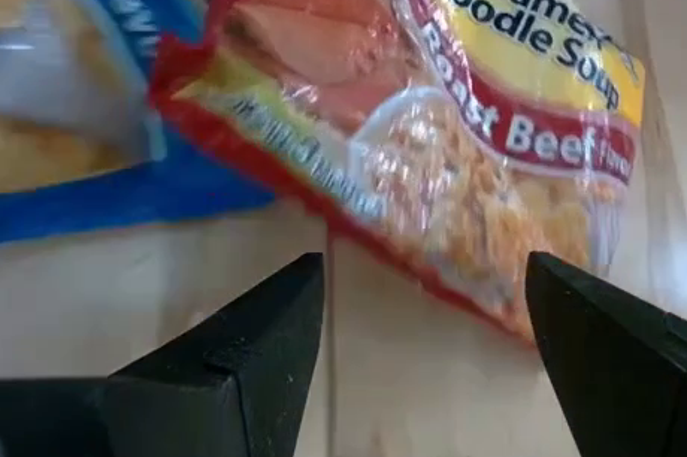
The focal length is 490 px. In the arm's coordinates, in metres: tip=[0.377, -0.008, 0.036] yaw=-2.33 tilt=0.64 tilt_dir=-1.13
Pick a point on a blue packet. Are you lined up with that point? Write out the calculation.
Blue packet: pixel (20, 124)
Going straight down, the gripper lands at: (433, 282)
Offset right in the picture ≈ -0.086 m
Offset up in the picture ≈ 0.028 m
Picture right, in the arm's axes = (cos(yaw), sin(yaw)) = (cos(-2.33), sin(-2.33)) = (-0.688, -0.725)
Picture up, in the arm's axes = (-sin(yaw), cos(yaw)) = (0.725, -0.688)
Move = offset right · picture right + offset up · picture up = -0.086 · (-0.688, -0.725) + 0.028 · (0.725, -0.688) = (0.079, 0.043) m
Goal = tip + move = (0.377, -0.008) + (0.079, 0.043) = (0.456, 0.035) m
Distance to move = √(0.079² + 0.043²) = 0.090 m
Lined up (within 0.02 m)? 0.090 ≥ 0.02, so no
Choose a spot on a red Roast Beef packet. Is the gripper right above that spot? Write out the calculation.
Red Roast Beef packet: pixel (430, 108)
Going straight down, the gripper lands at: (433, 282)
Offset right in the picture ≈ -0.004 m
Offset up in the picture ≈ 0.038 m
Picture right, in the arm's axes = (cos(yaw), sin(yaw)) = (cos(-2.33), sin(-2.33)) = (-0.688, -0.725)
Picture up, in the arm's axes = (-sin(yaw), cos(yaw)) = (0.725, -0.688)
Move = offset right · picture right + offset up · picture up = -0.004 · (-0.688, -0.725) + 0.038 · (0.725, -0.688) = (0.030, -0.023) m
Goal = tip + move = (0.377, -0.008) + (0.030, -0.023) = (0.407, -0.031) m
Distance to move = √(0.030² + (-0.023)²) = 0.038 m
Lined up (within 0.02 m)? 0.038 ≥ 0.02, so no
